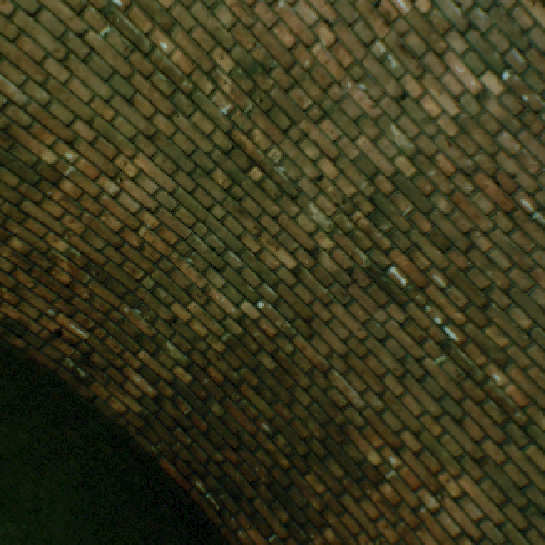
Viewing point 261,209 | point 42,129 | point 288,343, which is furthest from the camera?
point 288,343

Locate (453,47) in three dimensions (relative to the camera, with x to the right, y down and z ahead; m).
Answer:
(1.12, -1.44, 3.56)

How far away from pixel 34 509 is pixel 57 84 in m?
3.45

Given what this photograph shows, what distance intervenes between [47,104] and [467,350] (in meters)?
3.20

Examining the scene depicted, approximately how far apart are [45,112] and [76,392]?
7.03 feet

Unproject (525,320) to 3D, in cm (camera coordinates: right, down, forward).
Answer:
(163, 30, 384)

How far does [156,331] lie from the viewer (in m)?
3.95

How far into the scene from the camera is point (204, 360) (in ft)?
13.3

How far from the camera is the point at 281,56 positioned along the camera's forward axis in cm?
338

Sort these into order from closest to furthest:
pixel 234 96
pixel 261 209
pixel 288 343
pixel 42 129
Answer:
pixel 42 129 < pixel 234 96 < pixel 261 209 < pixel 288 343

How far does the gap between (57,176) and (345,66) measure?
6.56 ft

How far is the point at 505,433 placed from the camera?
3.87 metres

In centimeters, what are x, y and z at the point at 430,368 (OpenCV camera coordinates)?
(106, 66, 395)

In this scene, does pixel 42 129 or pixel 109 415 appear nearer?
pixel 42 129

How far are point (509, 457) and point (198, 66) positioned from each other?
325 centimetres

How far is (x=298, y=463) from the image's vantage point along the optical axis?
4.13m

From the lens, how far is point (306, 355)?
403cm

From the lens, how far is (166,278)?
383 cm

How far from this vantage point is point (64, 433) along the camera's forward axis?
413 centimetres

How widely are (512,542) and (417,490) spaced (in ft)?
2.00

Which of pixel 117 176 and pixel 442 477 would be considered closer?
pixel 117 176

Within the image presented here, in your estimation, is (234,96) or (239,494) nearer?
(234,96)

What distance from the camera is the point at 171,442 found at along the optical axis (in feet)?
13.7
